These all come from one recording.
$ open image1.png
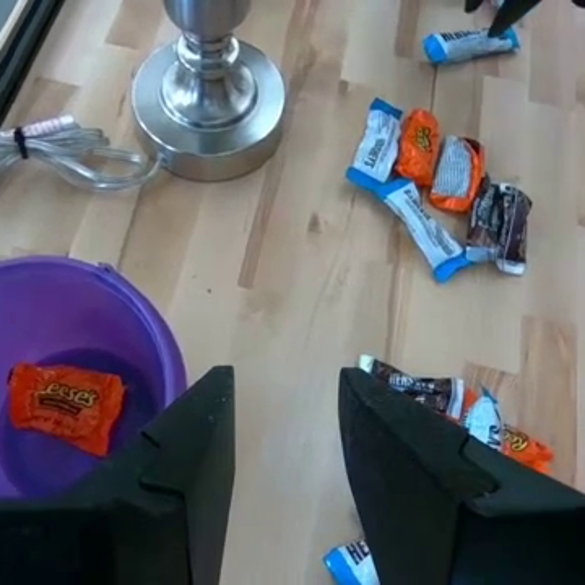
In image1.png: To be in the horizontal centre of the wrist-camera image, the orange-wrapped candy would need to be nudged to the right.
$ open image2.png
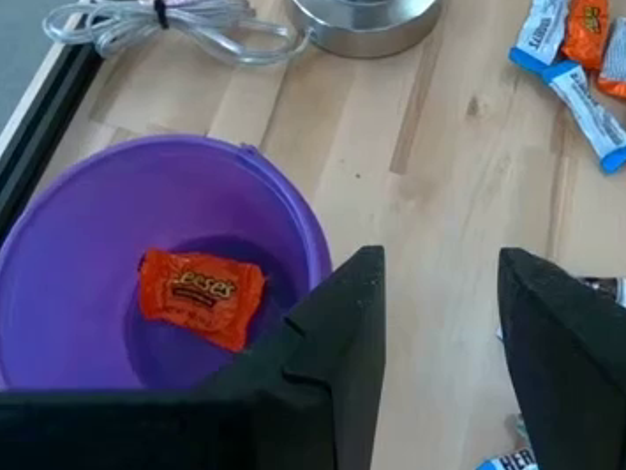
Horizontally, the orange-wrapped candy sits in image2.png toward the left.
